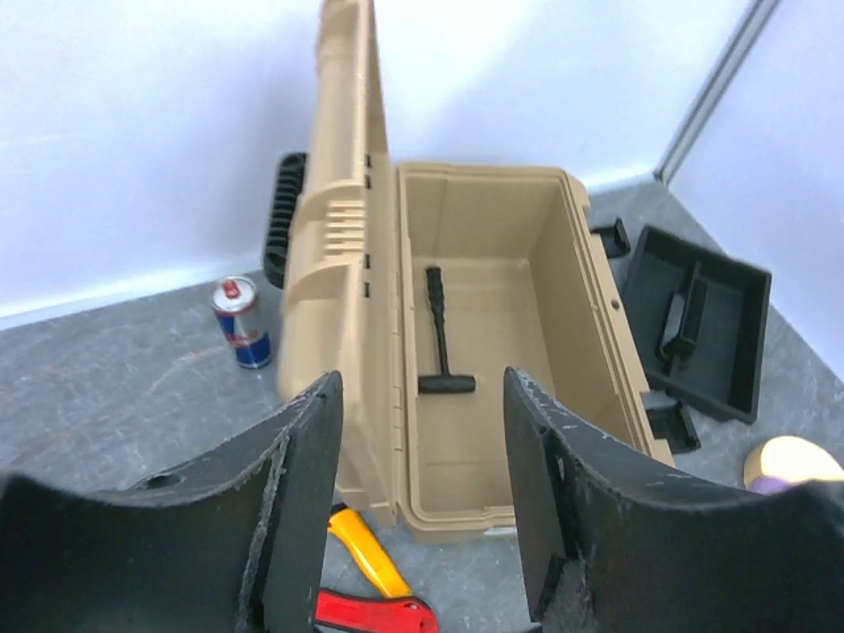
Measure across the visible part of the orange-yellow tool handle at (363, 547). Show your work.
True span ~ 10.9 cm
Edges: (336, 513), (404, 597)
Span in the image = sqrt((404 - 336)**2 + (597 - 513)**2) = 108 px
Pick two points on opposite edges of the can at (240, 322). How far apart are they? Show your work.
True span ~ 4.4 cm
Edges: (222, 327), (260, 318)
Span in the image = sqrt((260 - 222)**2 + (327 - 318)**2) = 39 px
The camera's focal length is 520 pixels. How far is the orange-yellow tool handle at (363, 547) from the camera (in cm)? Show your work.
Distance from the camera = focal length * true span / span in the image = 520 * 10.9 / 108 = 52.5 cm
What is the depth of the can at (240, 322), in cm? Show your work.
Distance from the camera = focal length * true span / span in the image = 520 * 4.4 / 39 = 58.7 cm
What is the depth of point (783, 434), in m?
0.685
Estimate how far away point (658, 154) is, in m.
0.966
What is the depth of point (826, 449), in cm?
67.9
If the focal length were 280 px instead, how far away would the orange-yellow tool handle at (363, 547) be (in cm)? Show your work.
Distance from the camera = focal length * true span / span in the image = 280 * 10.9 / 108 = 28.3 cm
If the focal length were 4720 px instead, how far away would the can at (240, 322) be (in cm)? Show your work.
Distance from the camera = focal length * true span / span in the image = 4720 * 4.4 / 39 = 532.5 cm
